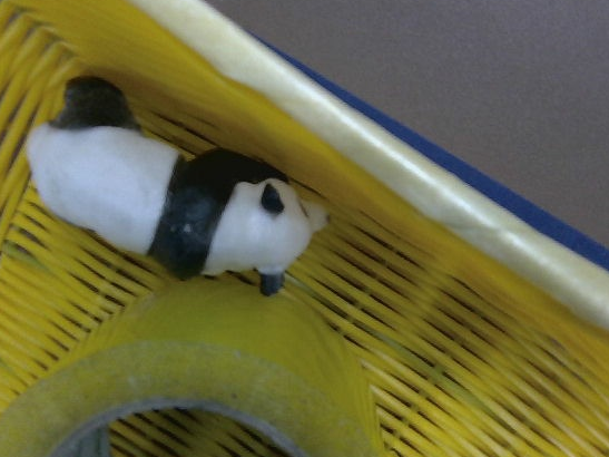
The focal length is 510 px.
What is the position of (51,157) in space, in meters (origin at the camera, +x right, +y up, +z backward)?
(-0.065, 0.018, -0.132)

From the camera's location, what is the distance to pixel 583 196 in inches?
6.46

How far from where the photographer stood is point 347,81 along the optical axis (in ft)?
0.537

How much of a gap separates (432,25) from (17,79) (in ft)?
0.414

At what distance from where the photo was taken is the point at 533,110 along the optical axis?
160 millimetres

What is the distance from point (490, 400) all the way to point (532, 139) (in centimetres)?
8.6

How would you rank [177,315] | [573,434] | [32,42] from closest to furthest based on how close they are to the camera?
[177,315] → [32,42] → [573,434]

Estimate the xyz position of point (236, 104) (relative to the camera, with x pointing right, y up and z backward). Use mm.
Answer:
(-16, 29, -120)

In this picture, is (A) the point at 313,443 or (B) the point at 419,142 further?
(B) the point at 419,142

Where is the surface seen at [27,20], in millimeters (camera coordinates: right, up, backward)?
(-76, 57, -140)

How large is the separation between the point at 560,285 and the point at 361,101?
89mm

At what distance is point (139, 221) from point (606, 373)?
0.469ft

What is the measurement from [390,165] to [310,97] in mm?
20

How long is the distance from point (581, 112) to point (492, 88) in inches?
1.13

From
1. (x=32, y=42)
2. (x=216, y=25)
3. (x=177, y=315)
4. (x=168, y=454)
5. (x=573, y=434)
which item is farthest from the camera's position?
(x=168, y=454)

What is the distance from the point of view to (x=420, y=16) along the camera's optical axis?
15.7cm

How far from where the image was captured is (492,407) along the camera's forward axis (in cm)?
17.1

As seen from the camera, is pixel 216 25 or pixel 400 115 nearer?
pixel 216 25

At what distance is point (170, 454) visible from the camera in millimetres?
193

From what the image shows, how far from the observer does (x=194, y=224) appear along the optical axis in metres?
0.131

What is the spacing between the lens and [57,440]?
108 millimetres

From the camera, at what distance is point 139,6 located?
101mm
